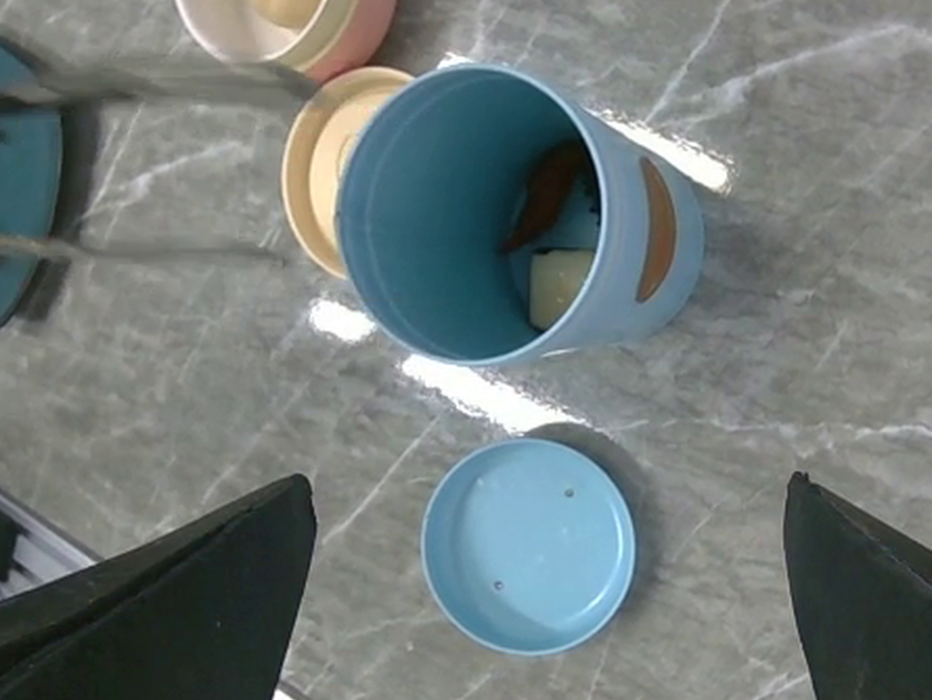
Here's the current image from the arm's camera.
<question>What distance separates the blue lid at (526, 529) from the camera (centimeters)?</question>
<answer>44.9 cm</answer>
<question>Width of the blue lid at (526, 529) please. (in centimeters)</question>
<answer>11.0 cm</answer>
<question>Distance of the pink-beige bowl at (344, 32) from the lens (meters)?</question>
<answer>0.424 m</answer>
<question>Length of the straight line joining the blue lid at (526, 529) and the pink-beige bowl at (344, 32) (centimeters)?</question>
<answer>27.8 cm</answer>
